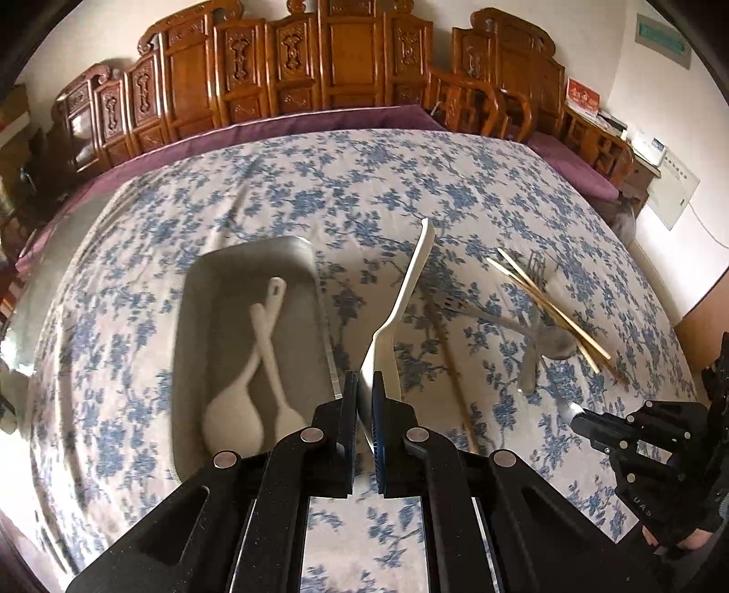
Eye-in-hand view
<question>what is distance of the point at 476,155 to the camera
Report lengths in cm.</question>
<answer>about 48.7 cm</answer>
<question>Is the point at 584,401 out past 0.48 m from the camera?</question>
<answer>no</answer>
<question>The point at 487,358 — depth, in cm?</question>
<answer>about 23.9 cm</answer>
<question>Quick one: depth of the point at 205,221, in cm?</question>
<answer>about 34.1 cm</answer>
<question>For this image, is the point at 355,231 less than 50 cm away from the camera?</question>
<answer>yes</answer>
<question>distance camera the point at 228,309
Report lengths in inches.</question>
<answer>about 10.0 in</answer>
